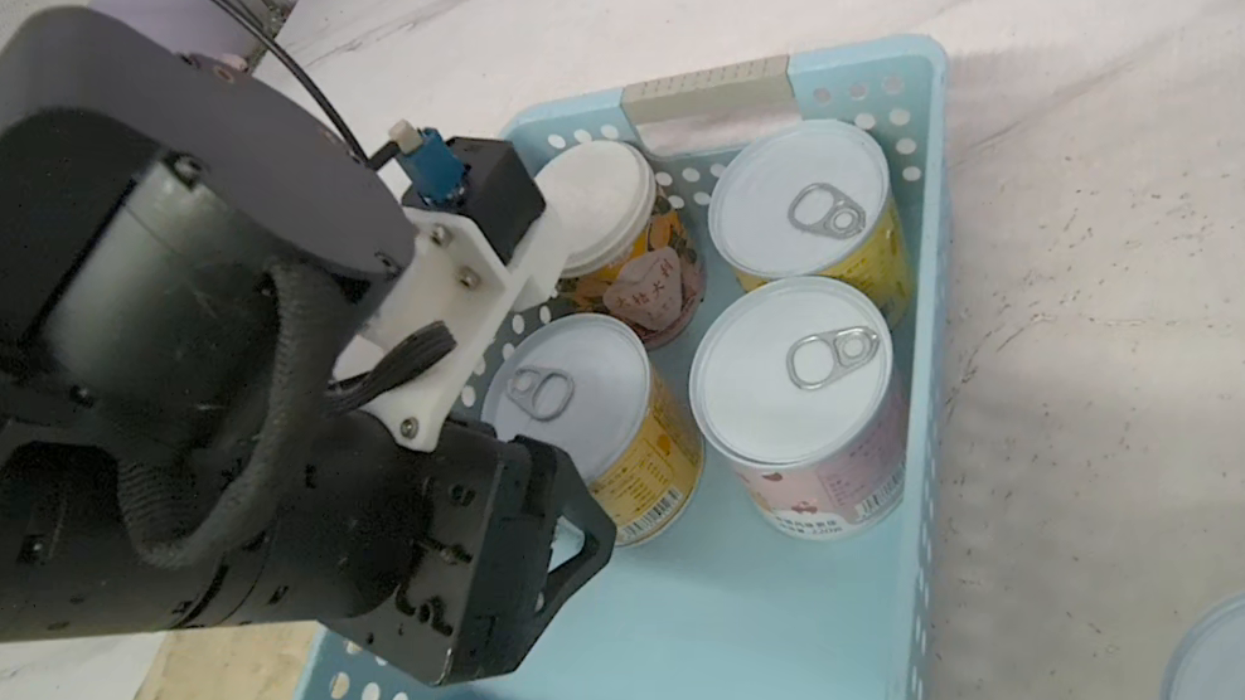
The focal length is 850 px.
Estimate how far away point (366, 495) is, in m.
0.23
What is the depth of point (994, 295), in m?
0.36
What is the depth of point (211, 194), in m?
0.14
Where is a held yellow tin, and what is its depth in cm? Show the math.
Pixel: (658, 458)
Edges: (524, 341), (690, 497)
Size in pixels = √((690 − 524)² + (497 − 341)²) = 228 px
Real size ≈ 9.3 cm
Depth = focal length × real size / size in pixels = 850 × 9.3 / 228 = 34.7 cm
